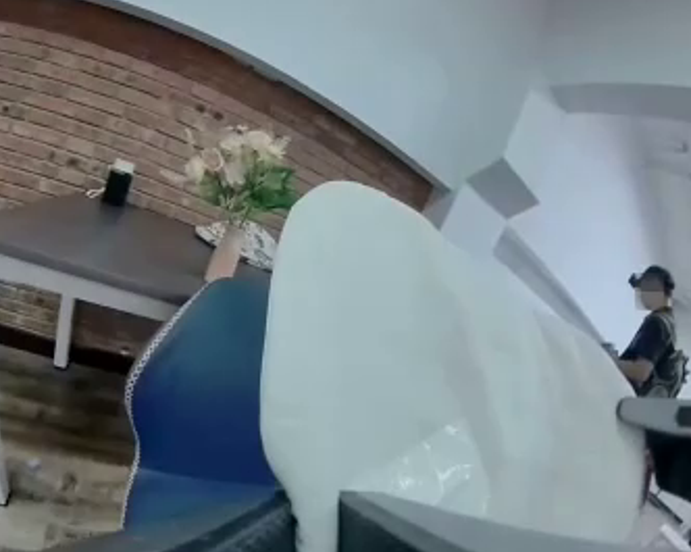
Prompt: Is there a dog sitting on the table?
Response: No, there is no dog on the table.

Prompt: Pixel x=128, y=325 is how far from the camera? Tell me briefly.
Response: 115.4 centimeters from the camera.

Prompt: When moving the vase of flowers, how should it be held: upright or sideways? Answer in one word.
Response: Upright

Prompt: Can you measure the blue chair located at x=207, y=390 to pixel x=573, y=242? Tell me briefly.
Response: 255.1 centimeters

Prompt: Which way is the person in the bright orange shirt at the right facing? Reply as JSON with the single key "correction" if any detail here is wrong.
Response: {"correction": "The person at the right is wearing a dark shirt, not a bright orange one."}

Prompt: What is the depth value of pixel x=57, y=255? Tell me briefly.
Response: Roughly 41.0 centimeters from the viewpoint.

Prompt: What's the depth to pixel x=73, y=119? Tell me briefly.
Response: Estimated at 87.2 centimeters.

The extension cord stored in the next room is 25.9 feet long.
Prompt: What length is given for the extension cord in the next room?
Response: 25.9 feet

